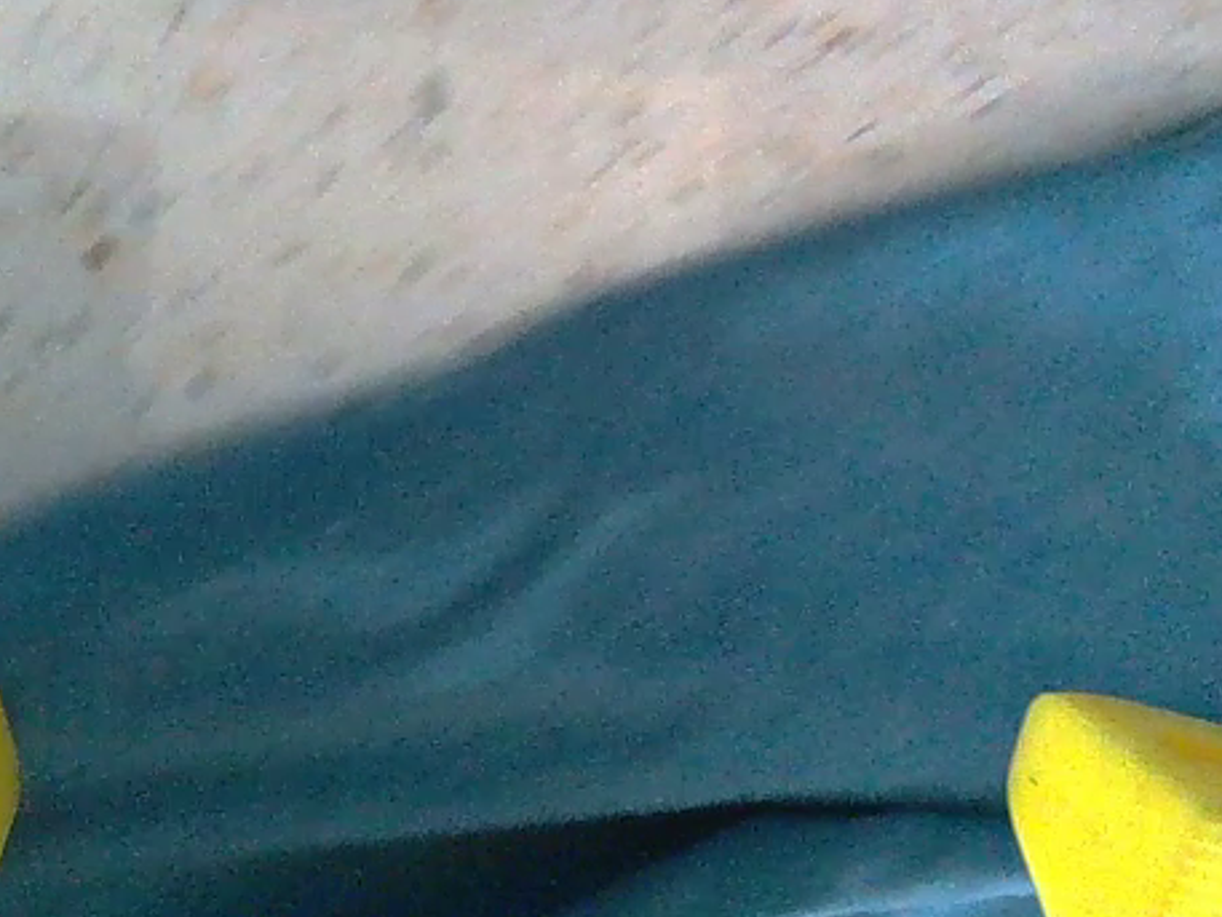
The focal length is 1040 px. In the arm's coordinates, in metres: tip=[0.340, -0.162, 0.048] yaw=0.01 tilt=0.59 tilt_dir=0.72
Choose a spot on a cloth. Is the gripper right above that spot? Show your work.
Cloth: pixel (597, 664)
Where the gripper would land: (388, 631)
Offset right in the image ≈ 0.028 m
Offset up in the image ≈ -0.008 m
Image right, in the arm's axes = (cos(yaw), sin(yaw)) = (cos(0.01), sin(0.01)) = (1.000, 0.010)
Image up, in the arm's axes = (-sin(yaw), cos(yaw)) = (-0.010, 1.000)
Move = offset right × image right + offset up × image up = 0.028 × (1.000, 0.010) + (-0.008) × (-0.010, 1.000) = (0.028, -0.008) m
New position = tip + move = (0.340, -0.162) + (0.028, -0.008) = (0.368, -0.170) m
Length of the move = √(0.028² + (-0.008)²) = 0.029 m
Lined up (within 0.02 m)? 0.029 ≥ 0.02, so no
